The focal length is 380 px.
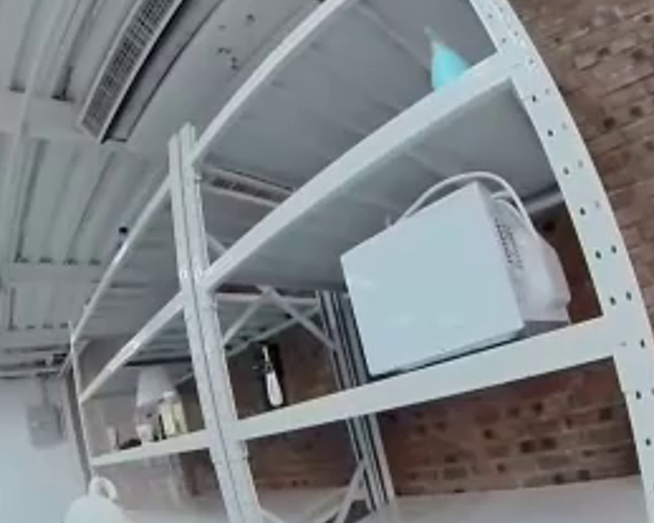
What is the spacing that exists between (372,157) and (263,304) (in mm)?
706

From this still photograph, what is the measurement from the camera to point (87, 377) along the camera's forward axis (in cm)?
448.7

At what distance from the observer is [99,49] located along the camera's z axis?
175.6 cm

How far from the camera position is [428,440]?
119.1cm

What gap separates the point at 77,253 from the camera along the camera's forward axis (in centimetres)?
338.8

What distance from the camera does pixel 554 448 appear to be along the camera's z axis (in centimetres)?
89.2

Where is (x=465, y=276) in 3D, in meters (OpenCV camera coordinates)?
(0.205, 0.018, 0.545)

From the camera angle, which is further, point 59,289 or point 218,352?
point 59,289

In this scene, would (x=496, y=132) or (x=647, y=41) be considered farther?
(x=647, y=41)

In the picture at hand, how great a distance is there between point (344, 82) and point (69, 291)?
417.5 cm

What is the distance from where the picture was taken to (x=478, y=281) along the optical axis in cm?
53.0

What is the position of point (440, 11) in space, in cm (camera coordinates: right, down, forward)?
(25.0, -62.5, 86.7)

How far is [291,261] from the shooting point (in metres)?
1.072

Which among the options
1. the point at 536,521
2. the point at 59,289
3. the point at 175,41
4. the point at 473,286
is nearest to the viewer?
the point at 473,286

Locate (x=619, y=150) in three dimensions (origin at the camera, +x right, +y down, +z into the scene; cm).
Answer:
(80.6, -36.2, 90.8)

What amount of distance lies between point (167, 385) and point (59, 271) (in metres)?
2.464

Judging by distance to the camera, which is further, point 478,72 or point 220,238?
point 220,238

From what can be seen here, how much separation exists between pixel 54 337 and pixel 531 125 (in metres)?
5.898

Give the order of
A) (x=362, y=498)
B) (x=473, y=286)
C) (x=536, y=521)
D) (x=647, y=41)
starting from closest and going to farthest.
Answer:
(x=473, y=286) → (x=536, y=521) → (x=647, y=41) → (x=362, y=498)

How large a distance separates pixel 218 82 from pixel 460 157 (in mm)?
1412

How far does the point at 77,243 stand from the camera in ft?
10.655

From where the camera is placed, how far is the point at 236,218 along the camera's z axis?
1.581m

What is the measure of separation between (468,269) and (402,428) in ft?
3.089
